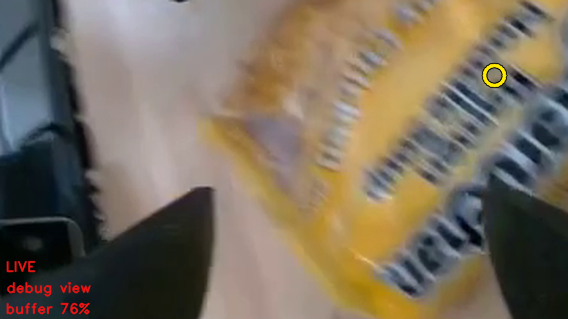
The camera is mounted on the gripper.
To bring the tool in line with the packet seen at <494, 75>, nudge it right.
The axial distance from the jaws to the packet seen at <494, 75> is 0.03 meters.
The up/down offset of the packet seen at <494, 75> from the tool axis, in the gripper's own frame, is 0.02 meters up.
